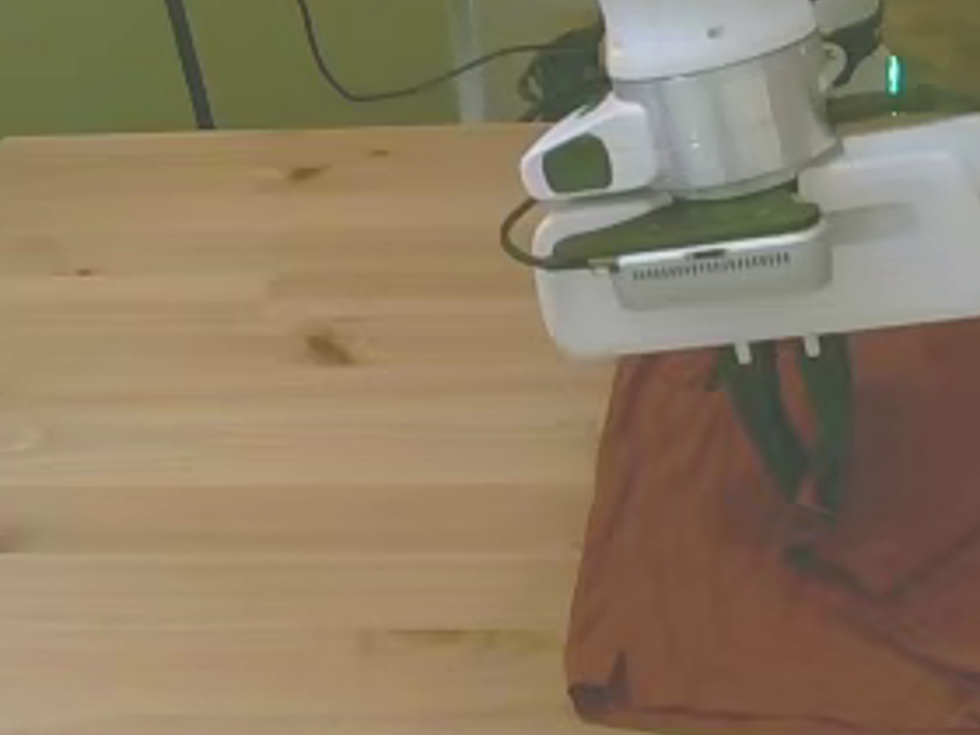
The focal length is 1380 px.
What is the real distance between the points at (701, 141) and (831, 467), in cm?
16.7
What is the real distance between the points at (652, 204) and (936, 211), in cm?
11.4
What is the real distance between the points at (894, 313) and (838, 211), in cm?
4.8
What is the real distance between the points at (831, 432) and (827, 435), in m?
0.002
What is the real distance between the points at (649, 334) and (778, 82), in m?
0.134
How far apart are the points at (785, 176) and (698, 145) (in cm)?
4.4
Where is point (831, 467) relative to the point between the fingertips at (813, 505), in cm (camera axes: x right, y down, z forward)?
0.4, -2.1, -2.2
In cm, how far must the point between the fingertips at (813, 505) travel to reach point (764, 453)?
3.8
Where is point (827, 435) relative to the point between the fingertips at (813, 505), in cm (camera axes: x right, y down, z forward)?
0.2, -3.6, -2.7
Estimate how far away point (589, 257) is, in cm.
59.7
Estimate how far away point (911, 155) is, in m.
0.534
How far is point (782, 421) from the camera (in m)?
0.611
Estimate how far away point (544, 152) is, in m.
0.570
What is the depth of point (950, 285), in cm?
54.7
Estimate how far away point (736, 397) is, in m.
0.604
